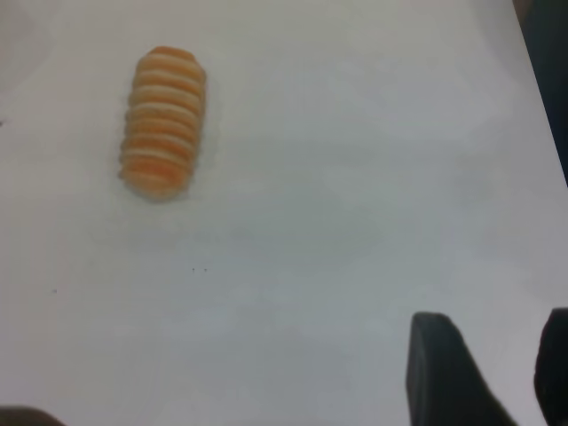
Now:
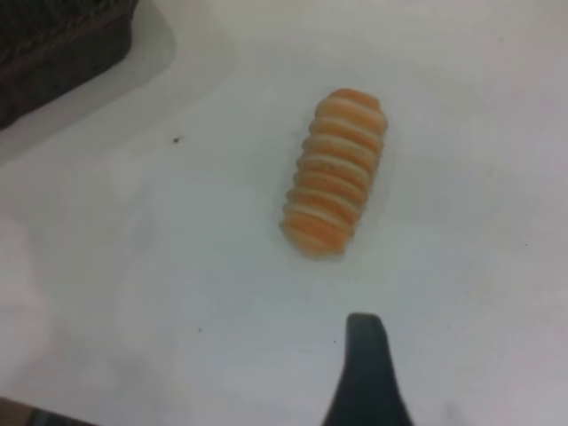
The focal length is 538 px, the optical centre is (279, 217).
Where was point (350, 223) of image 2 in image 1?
[186, 159]
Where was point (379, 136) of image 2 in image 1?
[199, 82]
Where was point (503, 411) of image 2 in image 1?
[348, 293]
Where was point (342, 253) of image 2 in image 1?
[184, 191]
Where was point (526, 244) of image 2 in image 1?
[342, 157]
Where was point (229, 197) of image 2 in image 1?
[65, 163]
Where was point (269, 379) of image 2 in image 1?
[133, 318]
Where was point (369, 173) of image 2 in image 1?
[196, 114]
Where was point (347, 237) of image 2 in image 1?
[185, 172]
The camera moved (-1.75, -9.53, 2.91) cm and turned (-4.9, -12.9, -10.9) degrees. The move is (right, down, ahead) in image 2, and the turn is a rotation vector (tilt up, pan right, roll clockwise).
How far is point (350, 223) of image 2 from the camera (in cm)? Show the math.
In image 1: (186, 159)
Lens distortion: small
Without the rotation = (186, 159) rotated by (4.9, 12.9, 10.9) degrees = (324, 108)
Shift in y = 108 − 223 = -115 px
Pixels from centre = 108 − 217 = -109 px
Depth = (focal length × move down − pixels from centre × move ahead) ÷ shift = (538 × (-9.53) − (-109) × 2.91) ÷ (-115) = (-5127.14 − (-317.19)) ÷ (-115) = -4809.95 ÷ (-115) = 41.8 cm
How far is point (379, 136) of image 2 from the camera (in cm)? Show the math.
In image 1: (199, 82)
Lens distortion: small
Without the rotation = (199, 82) rotated by (4.9, 12.9, 10.9) degrees = (352, 31)
Shift in y = 31 − 136 = -105 px
Pixels from centre = 31 − 217 = -186 px
Depth = (focal length × move down − pixels from centre × move ahead) ÷ shift = (538 × (-9.53) − (-186) × 2.91) ÷ (-105) = (-5127.14 − (-541.26)) ÷ (-105) = -4585.88 ÷ (-105) = 43.7 cm
